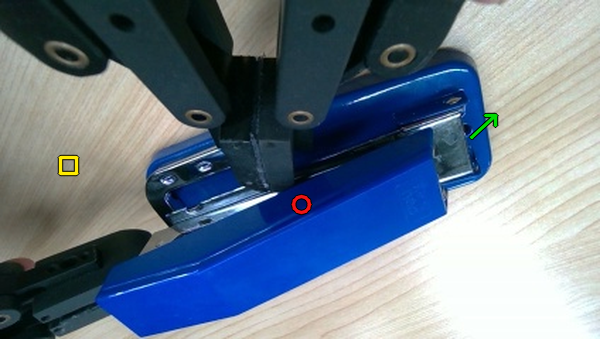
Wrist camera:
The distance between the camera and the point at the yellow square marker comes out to 14.4 cm.
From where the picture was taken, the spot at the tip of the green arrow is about 10.8 cm away.
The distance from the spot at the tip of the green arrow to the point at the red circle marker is 7.8 cm.
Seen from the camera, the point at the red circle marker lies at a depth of 8.5 cm.
